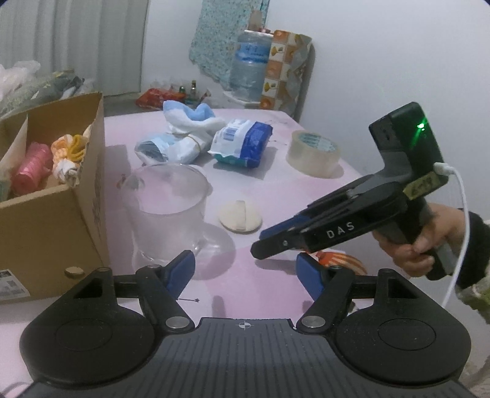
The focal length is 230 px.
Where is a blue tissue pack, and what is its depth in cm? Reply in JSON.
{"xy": [242, 142], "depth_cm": 34.5}
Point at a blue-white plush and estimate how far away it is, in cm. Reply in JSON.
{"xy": [190, 118], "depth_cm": 35.7}
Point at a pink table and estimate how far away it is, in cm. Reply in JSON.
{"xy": [266, 291], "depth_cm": 20.9}
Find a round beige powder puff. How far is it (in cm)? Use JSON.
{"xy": [240, 216], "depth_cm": 28.2}
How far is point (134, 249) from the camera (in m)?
0.218
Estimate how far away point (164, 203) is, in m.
0.216
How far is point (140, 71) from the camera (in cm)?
219.2
